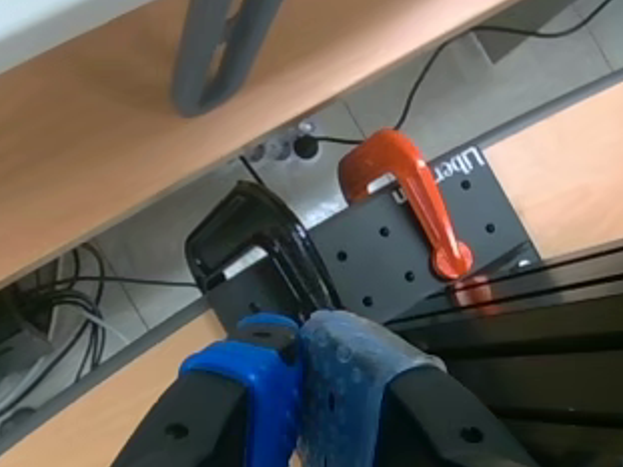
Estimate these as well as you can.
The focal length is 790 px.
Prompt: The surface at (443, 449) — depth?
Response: 3.5 in

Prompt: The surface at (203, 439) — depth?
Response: 3.5 in

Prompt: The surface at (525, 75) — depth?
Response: 54.7 in

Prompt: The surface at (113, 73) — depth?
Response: 18.4 in

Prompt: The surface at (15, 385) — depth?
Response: 41.0 in

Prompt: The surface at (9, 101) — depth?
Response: 17.6 in

